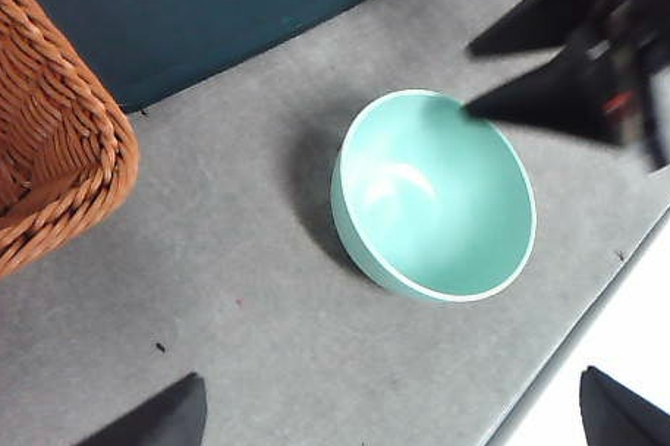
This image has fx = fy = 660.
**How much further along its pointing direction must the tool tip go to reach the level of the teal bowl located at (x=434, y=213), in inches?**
11.0 in

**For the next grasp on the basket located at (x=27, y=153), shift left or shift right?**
left

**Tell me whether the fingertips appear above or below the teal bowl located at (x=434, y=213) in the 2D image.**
below

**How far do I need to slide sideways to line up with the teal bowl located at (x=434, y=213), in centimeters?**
2.3 cm to the right

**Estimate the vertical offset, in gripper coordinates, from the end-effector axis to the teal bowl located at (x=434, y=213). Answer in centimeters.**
6.3 cm down

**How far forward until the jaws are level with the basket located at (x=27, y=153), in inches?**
7.2 in

